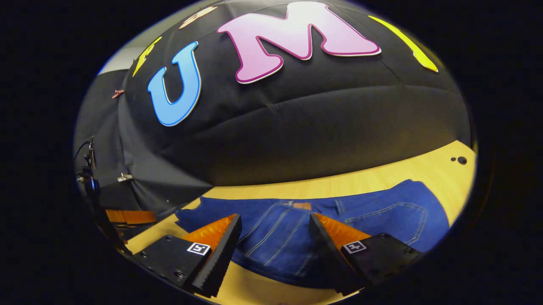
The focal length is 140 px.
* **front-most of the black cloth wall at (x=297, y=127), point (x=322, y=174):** The black cloth wall at (x=297, y=127)
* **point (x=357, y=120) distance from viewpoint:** 25.5 centimetres
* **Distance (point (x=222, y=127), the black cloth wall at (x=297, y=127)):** 20.8 centimetres
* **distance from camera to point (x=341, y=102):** 24.8 centimetres
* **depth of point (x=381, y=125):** 23.8 centimetres
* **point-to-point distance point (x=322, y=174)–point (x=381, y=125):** 21.9 centimetres
